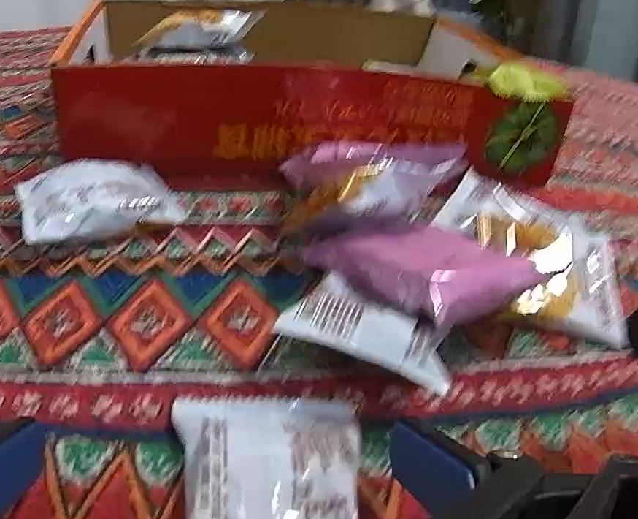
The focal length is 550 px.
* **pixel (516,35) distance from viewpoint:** 3.656 m.
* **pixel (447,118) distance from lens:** 0.318 m.
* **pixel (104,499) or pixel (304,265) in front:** Pixel (104,499).
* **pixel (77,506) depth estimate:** 0.138 m.
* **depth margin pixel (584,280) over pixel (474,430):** 0.062 m.
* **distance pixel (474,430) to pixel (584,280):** 0.111 m.
